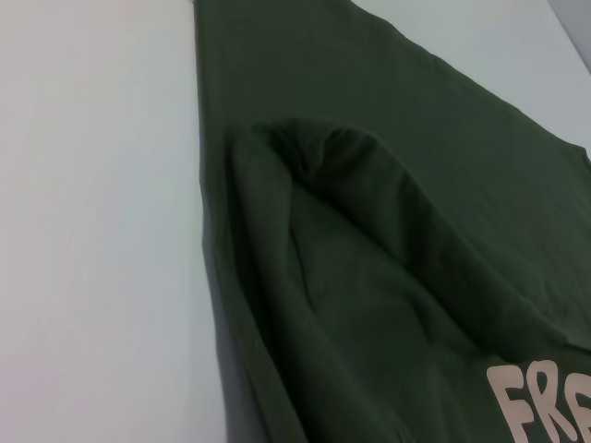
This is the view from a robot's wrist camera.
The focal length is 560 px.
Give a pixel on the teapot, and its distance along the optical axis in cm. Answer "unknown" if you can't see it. unknown
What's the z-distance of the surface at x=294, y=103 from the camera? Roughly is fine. Roughly 35cm.
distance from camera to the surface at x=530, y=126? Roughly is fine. 59cm, roughly.
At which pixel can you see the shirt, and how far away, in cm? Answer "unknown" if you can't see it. x=388, y=232, 32cm
